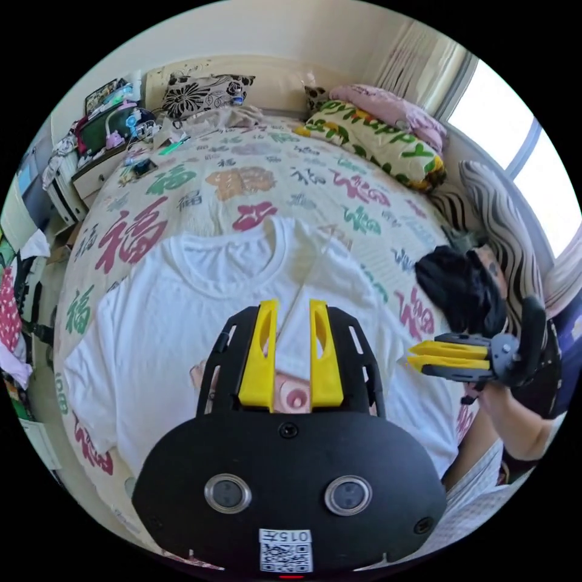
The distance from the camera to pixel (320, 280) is 30.3 centimetres.
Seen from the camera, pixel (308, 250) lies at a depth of 32.7 centimetres.
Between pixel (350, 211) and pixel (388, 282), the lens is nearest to pixel (388, 282).
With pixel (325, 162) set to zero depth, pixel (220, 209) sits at -22.3 centimetres.
